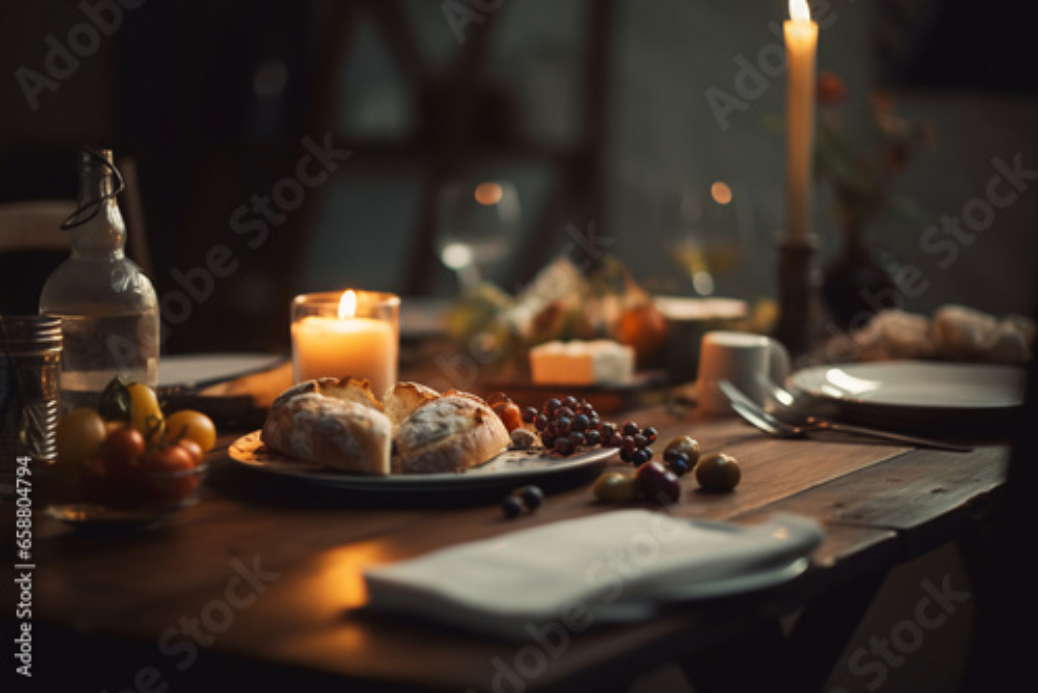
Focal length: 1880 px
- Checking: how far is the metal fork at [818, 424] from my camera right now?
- 1.51 m
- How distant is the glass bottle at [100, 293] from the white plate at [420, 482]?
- 0.29 m
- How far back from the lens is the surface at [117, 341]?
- 1.35 m
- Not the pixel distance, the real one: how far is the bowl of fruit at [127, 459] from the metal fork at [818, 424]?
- 0.60 m
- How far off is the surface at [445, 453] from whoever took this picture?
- 1.24 m
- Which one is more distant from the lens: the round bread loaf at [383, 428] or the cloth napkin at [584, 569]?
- the round bread loaf
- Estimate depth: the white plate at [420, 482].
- 1.22 m
